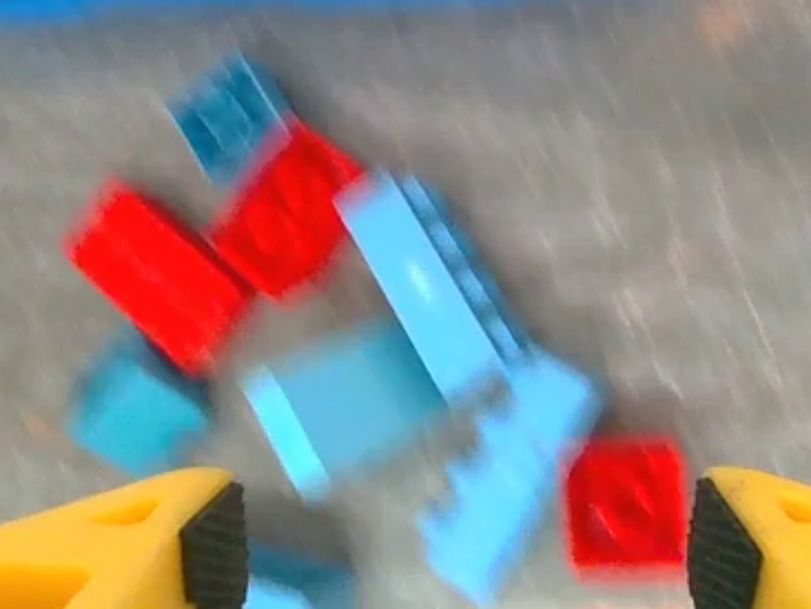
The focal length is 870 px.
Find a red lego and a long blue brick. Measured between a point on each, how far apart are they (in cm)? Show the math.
Red lego: at (134, 249), depth ≈ 28.3 cm
Long blue brick: at (479, 532), depth ≈ 22.4 cm
Difference in the image plane ≈ 13.2 cm
Depth difference = 28.3 − 22.4 = 5.9 cm
Distance = √(difference in the image plane² + depth difference²) = √(13.2² + 5.9²) = 14.5 cm
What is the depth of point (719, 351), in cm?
24.6
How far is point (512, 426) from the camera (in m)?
0.227
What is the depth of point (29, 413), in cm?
30.6
